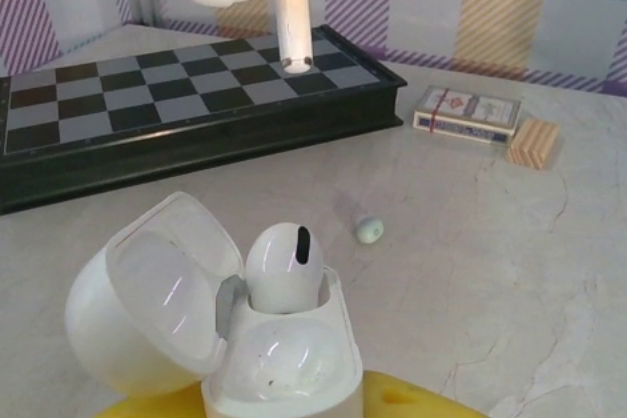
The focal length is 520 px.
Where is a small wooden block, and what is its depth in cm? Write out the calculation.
Pixel: (530, 148)
Edges: (515, 136), (551, 150)
Span in pixels = sqrt((551 - 515)**2 + (150 - 136)**2) = 39 px
Actual span ~ 3.1 cm
Depth = focal length * actual span / span in pixels = 520 * 3.1 / 39 = 41.3 cm
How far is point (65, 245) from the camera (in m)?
0.368
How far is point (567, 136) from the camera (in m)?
0.474
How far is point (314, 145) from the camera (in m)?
0.468
